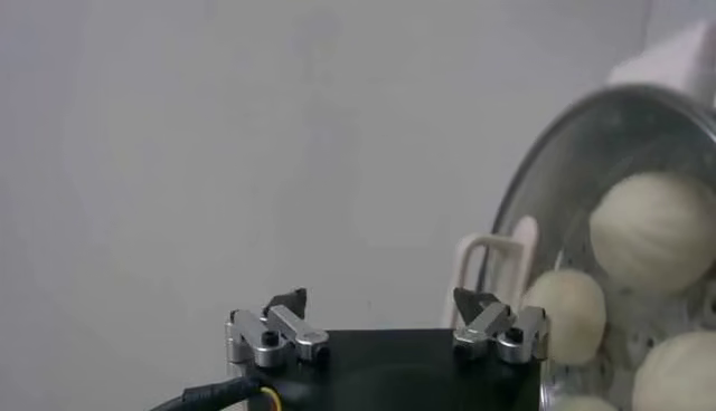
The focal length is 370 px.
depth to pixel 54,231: 588 millimeters.
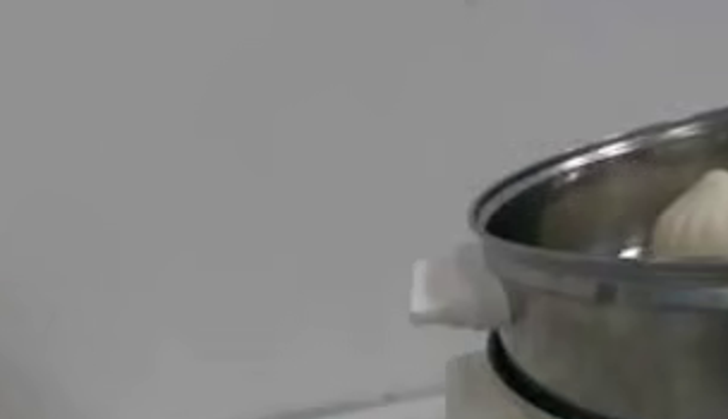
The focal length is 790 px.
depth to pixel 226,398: 714 millimeters.
